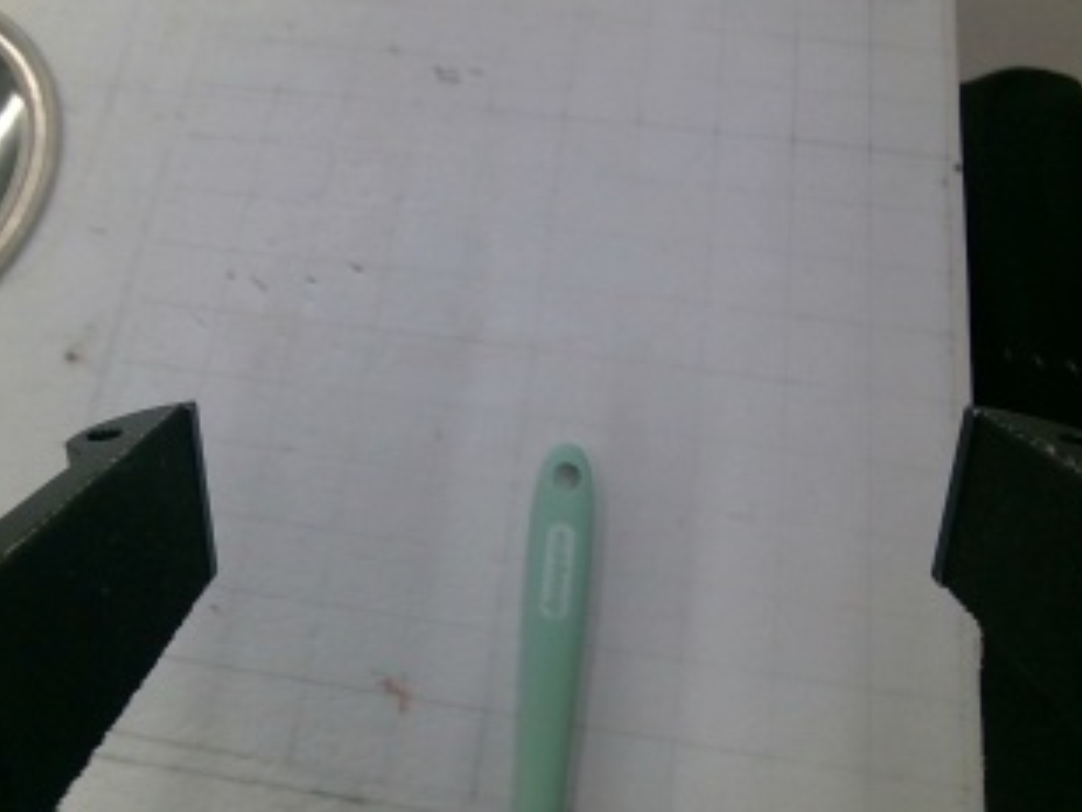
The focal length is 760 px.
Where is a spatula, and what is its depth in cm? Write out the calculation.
Location: (551, 631)
Endpoints: (518, 625), (585, 632)
Span in pixels = sqrt((585 - 518)^2 + (632 - 625)^2) = 67 px
Actual span ≈ 1.7 cm
Depth = focal length * actual span / span in pixels = 760 * 1.7 / 67 = 19.3 cm
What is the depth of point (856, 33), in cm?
24.7
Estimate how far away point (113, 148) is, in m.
0.25
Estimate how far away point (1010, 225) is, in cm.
34.7
